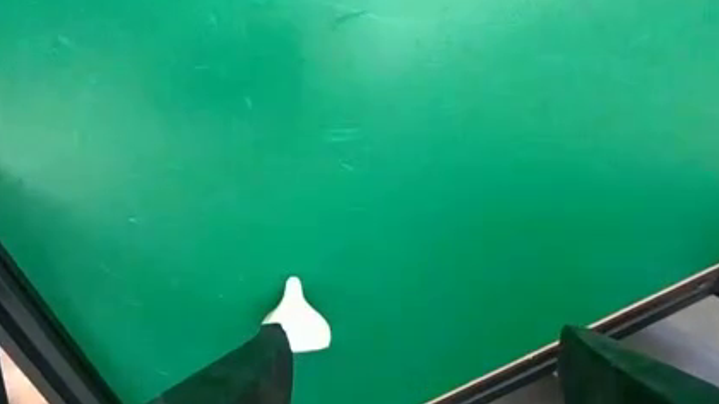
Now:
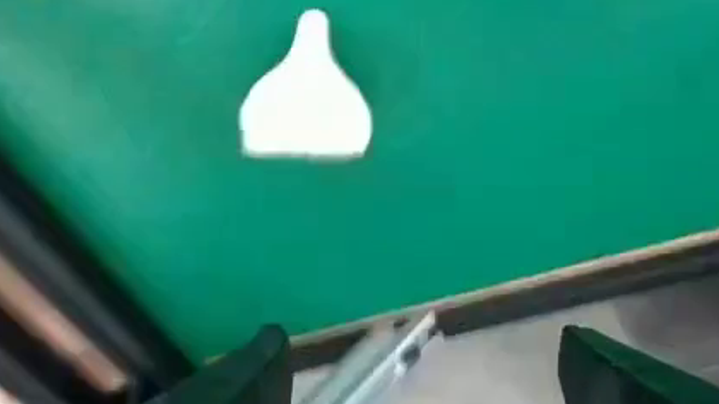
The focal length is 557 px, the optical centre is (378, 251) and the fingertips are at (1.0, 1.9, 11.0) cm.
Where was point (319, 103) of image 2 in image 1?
[301, 324]
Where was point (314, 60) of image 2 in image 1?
[295, 302]
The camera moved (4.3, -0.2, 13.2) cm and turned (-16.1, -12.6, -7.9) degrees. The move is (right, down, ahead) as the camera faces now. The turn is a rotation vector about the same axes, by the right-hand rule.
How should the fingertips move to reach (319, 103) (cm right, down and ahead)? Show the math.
In image 1: (301, 324)
Lens distortion: small
With the camera's turn undone = (301, 324) rotated by (16.1, 12.6, 7.9) degrees = (426, 164)
Disparity in x = 426 - 319 = 107 px
Pixels from centre = 426 - 378 = 48 px
Depth = (focal length × move right - pixels from centre × move ahead) / disparity = (557 × 4.3 - 48 × 13.2) / 107 = (2395.1 - 633.6) / 107 = 1761.5 / 107 = 16.5 cm
Right of the camera = (x - centre x) × depth / focal length = (319 - 378) × 16.5 / 557 = -1.7 cm
Down from the camera = (y - centre y) × depth / focal length = (103 - 251) × 16.5 / 557 = -4.4 cm
From the fingertips = (right, down, depth) - fingertips = (-1.7, -4.4, 16.5) - (1.0, 1.9, 11.0) = (-2.7, -6.3, 5.5) cm
Would closing now pinch that exact spot? no
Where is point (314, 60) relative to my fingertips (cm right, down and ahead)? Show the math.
In image 1: (295, 302)
Lens distortion: small
With the camera's turn undone = (295, 302) rotated by (16.1, 12.6, 7.9) degrees = (423, 141)
Disparity in x = 423 - 314 = 109 px
Pixels from centre = 423 - 378 = 45 px
Depth = (focal length × move right - pixels from centre × move ahead) / disparity = (557 × 4.3 - 45 × 13.2) / 109 = (2395.1 - 594) / 109 = 1801.1 / 109 = 16.5 cm
Right of the camera = (x - centre x) × depth / focal length = (314 - 378) × 16.5 / 557 = -1.9 cm
Down from the camera = (y - centre y) × depth / focal length = (60 - 251) × 16.5 / 557 = -5.7 cm
From the fingertips = (right, down, depth) - fingertips = (-1.9, -5.7, 16.5) - (1.0, 1.9, 11.0) = (-2.9, -7.6, 5.5) cm
Would closing now pinch that exact spot? no
